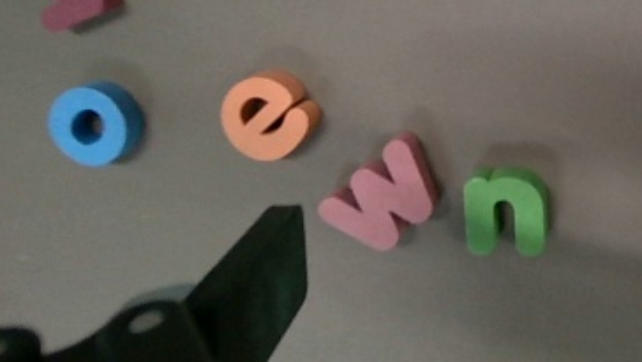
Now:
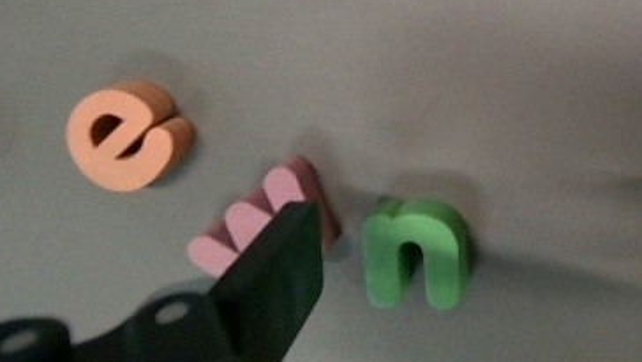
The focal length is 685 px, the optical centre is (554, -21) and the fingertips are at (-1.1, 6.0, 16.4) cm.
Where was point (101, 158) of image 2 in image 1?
[249, 133]
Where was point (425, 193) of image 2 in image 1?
[513, 161]
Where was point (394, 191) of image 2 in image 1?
[487, 159]
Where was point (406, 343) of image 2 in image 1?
[497, 286]
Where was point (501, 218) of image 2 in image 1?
[571, 186]
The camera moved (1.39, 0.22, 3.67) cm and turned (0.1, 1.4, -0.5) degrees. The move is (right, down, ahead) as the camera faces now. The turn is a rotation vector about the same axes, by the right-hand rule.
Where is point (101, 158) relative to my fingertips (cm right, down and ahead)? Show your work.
Same point in image 1: (249, 133)
Lens distortion: small
Without the rotation = (249, 133) rotated by (-0.1, -1.4, 0.5) degrees = (227, 133)
Shift in x = 227 - 101 = 126 px
Pixels from centre = 227 - 554 = -327 px
Depth = (focal length × move right - pixels from centre × move ahead) / shift = (685 × 1.39 - (-327) × 3.67) / 126 = (952.15 - (-1200.09)) / 126 = 2152.24 / 126 = 17.1 cm
Right of the camera ≈ -11.5 cm
Down from the camera ≈ 4.5 cm
Offset = (right, down, depth) - fingertips = (-11.5, 4.5, 17.1) - (-1.1, 6.0, 16.4) = (-10.4, -1.5, 0.7) cm
Between the fingers? no
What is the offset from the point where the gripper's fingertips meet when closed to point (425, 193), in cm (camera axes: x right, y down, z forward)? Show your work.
Same point in image 1: (513, 161)
Lens distortion: small
Without the rotation = (513, 161) rotated by (-0.1, -1.4, 0.5) degrees = (495, 162)
Shift in x = 495 - 425 = 70 px
Pixels from centre = 495 - 554 = -59 px
Depth = (focal length × move right - pixels from centre × move ahead) / shift = (685 × 1.39 - (-59) × 3.67) / 70 = (952.15 - (-216.53)) / 70 = 1168.68 / 70 = 16.7 cm
Right of the camera = (x - centre x) × depth / focal length = (425 - 554) × 16.7 / 685 = -3.1 cm
Down from the camera = (y - centre y) × depth / focal length = (193 - (-21)) × 16.7 / 685 = 5.2 cm
Offset = (right, down, depth) - fingertips = (-3.1, 5.2, 16.7) - (-1.1, 6.0, 16.4) = (-2.0, -0.8, 0.3) cm
Between the fingers? maybe
